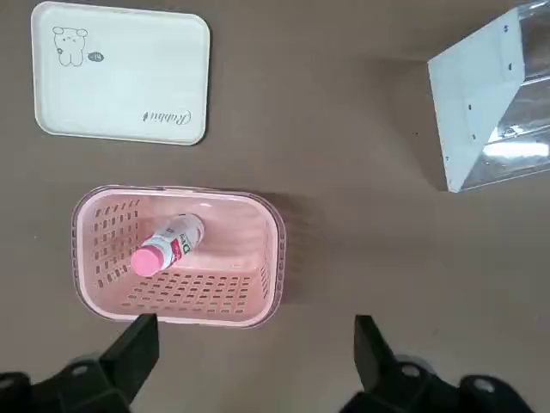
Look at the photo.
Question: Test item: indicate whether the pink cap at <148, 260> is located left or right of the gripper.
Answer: left

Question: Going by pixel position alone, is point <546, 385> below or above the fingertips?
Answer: Below

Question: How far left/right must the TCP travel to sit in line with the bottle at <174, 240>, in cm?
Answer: 14.5 left

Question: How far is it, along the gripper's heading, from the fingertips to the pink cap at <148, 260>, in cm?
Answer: 26.9

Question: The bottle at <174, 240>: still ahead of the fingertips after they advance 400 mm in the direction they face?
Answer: No

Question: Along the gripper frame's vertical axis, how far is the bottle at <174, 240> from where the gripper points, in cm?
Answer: 3.4 down

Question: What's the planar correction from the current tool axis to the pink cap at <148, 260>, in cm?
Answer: 16.3 left / 4.8 down

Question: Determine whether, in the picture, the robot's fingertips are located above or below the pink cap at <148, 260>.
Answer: Below

